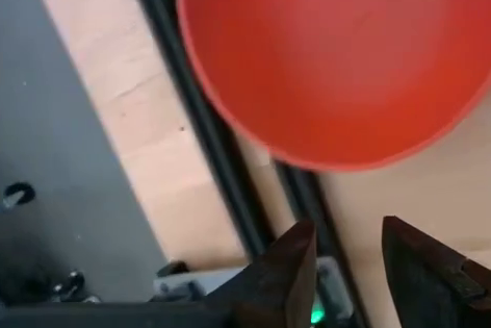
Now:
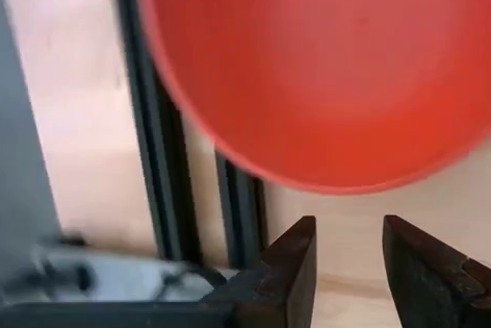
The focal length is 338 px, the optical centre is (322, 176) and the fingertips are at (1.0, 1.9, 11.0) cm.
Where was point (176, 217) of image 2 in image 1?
[255, 225]
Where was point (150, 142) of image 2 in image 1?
[219, 168]
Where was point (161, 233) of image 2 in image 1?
[247, 242]
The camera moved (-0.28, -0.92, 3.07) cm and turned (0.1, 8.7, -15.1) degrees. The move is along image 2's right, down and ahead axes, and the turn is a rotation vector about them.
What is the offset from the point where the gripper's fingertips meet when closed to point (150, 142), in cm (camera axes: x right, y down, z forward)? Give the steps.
Match in image 1: (219, 168)
Lens distortion: small, but the shift is too small to rely on once the turn is undone
Depth by eye ≈ 21.1 cm
Right of the camera = (x - centre x) * depth / focal length = (150 - 322) * 21.1 / 338 = -10.7 cm
Down from the camera = (y - centre y) * depth / focal length = (142 - 176) * 21.1 / 338 = -2.1 cm
Offset = (right, down, depth) - fingertips = (-10.7, -2.1, 21.1) - (1.0, 1.9, 11.0) = (-11.7, -4.0, 10.1) cm
Between the fingers? no
